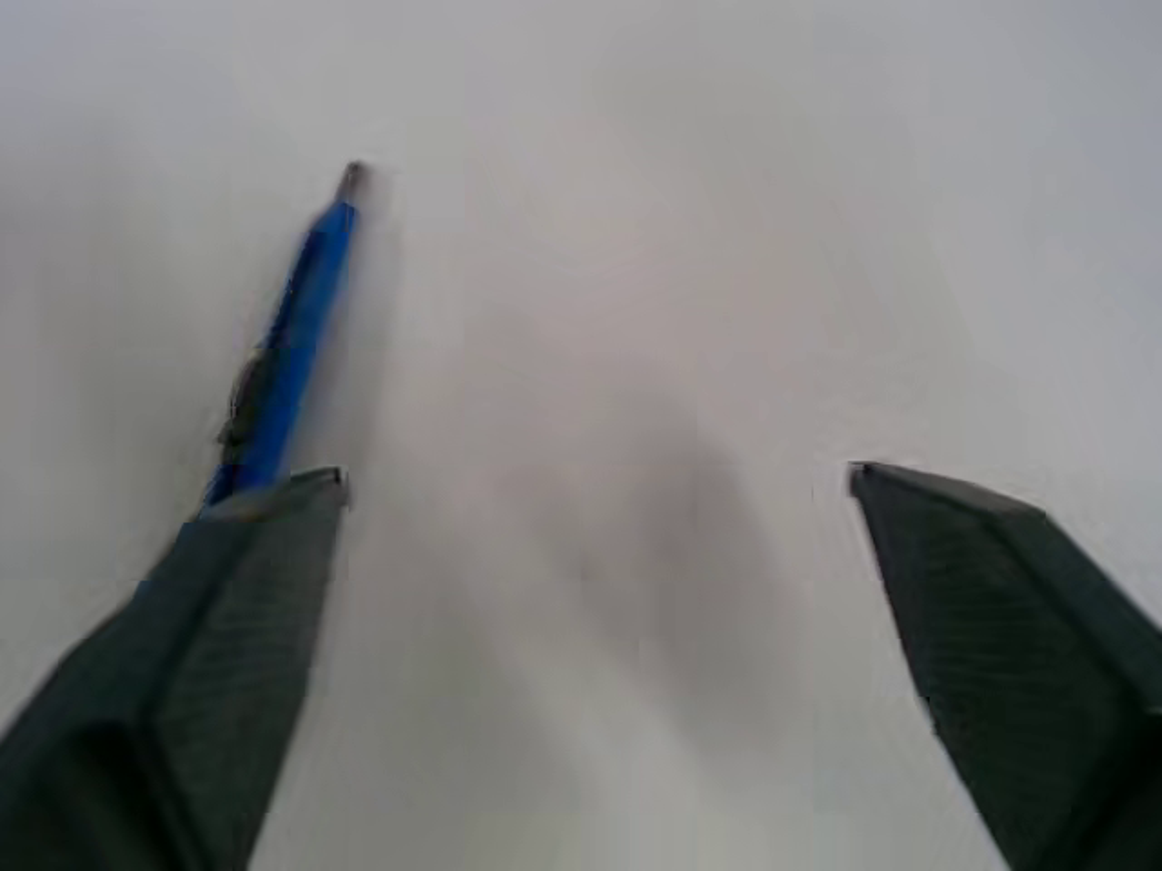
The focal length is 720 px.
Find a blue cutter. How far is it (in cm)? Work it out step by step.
Pixel: (280, 343)
Opposite edges: (269, 329), (320, 346)
Span in the image = √((320 - 269)² + (346 - 329)²) = 54 px
Real span ≈ 1.1 cm
Depth = focal length · real span / span in the image = 720 · 1.1 / 54 = 14.7 cm
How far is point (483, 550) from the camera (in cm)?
12.8
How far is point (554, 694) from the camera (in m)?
0.116
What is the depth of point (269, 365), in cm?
14.6
